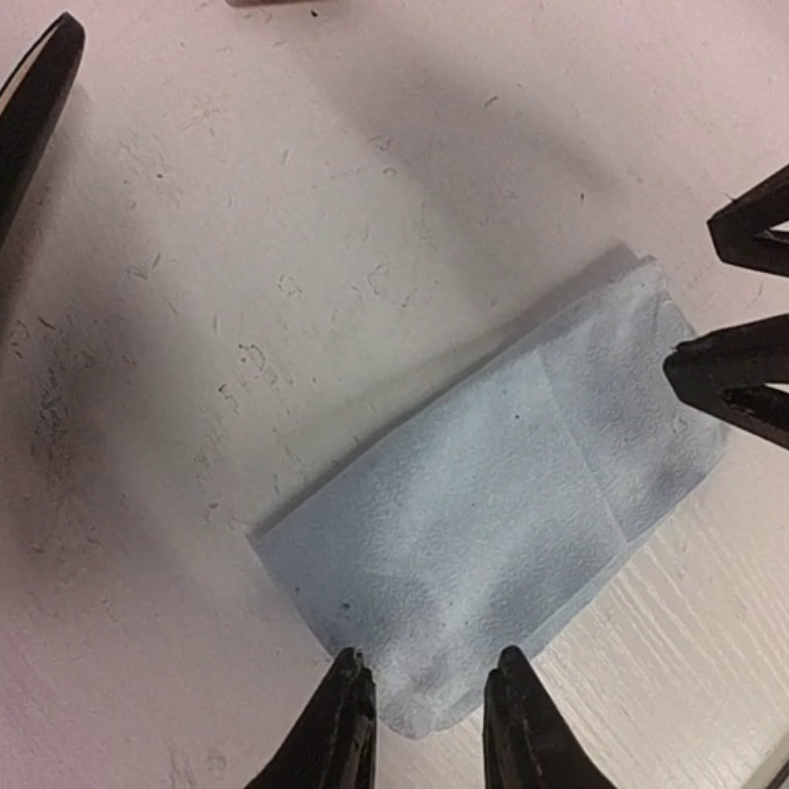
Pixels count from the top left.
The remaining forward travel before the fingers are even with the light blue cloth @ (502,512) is 5.1 centimeters.
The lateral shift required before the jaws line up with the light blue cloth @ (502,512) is 1.7 centimeters to the right.
